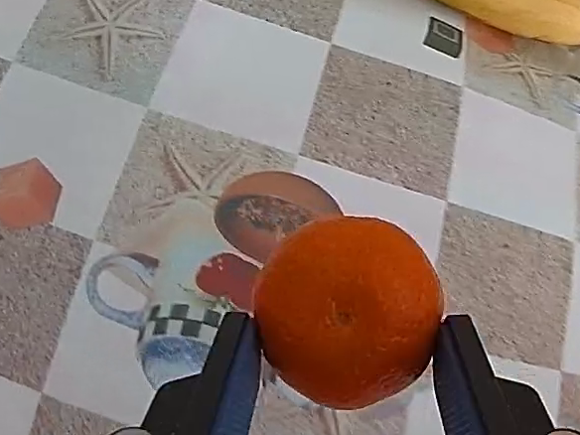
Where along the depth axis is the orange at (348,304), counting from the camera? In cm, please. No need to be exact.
Close to 11cm.
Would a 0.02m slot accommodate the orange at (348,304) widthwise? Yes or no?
no
